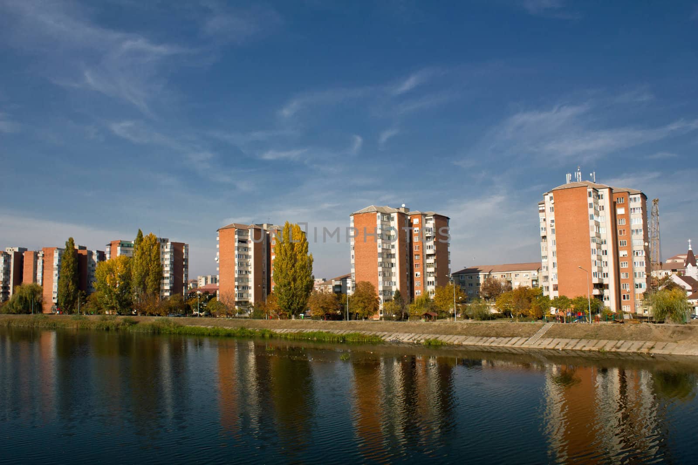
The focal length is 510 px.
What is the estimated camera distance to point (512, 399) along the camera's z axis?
100 ft

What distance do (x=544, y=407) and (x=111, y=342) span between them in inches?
2171

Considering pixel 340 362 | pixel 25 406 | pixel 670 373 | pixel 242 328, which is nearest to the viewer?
pixel 25 406

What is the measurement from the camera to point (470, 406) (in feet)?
96.1

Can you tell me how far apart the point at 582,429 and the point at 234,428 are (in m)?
16.7

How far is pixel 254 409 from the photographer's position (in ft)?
93.9

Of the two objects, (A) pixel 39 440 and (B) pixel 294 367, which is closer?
(A) pixel 39 440

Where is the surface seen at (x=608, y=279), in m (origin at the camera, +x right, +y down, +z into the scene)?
(36.11, 6.52, 71.25)

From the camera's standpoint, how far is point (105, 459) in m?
20.6

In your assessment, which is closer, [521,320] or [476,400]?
[476,400]

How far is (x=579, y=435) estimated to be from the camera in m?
23.4

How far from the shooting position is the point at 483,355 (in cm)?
5009

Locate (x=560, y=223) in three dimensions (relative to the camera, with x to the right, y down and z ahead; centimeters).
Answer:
(3004, -127, 7269)

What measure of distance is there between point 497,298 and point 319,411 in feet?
176

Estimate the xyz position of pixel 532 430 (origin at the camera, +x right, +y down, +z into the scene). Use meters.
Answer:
(8.66, 9.36, 24.25)

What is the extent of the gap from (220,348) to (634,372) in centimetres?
4082

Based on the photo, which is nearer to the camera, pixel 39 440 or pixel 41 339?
pixel 39 440

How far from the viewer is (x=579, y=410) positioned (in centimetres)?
2777

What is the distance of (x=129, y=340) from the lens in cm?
6838

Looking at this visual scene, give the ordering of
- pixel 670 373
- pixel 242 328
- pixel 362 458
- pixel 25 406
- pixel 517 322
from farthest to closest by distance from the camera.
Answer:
pixel 242 328, pixel 517 322, pixel 670 373, pixel 25 406, pixel 362 458

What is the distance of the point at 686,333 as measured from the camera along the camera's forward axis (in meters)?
48.6

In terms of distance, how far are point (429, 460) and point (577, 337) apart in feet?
128

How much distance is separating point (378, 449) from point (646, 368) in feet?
93.3
